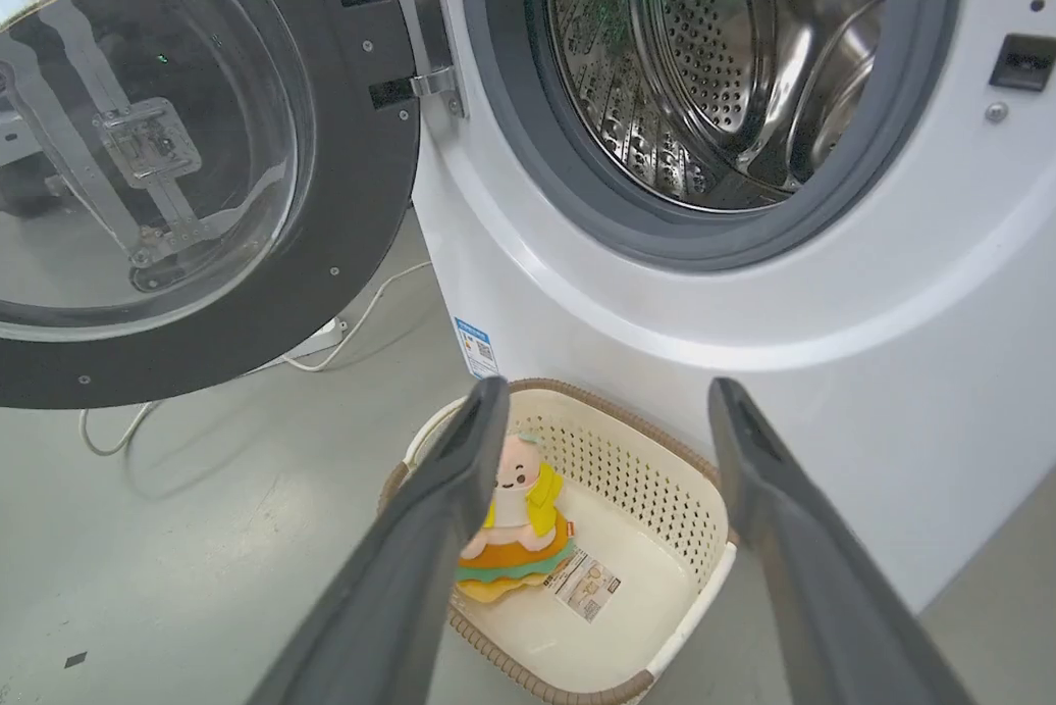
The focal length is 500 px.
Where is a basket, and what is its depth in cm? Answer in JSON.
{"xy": [584, 654], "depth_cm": 47.9}
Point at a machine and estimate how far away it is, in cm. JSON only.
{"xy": [875, 205], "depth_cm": 28.2}
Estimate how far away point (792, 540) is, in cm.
7.1
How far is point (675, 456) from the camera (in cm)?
47.4
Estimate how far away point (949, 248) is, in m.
0.267
